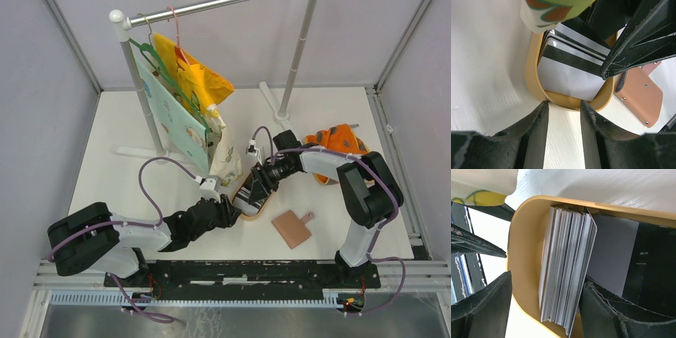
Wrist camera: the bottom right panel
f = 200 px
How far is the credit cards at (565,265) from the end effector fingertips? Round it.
about 0.02 meters

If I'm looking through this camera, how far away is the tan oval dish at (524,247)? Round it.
about 0.19 meters

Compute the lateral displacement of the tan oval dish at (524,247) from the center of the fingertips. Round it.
0.02 meters to the left

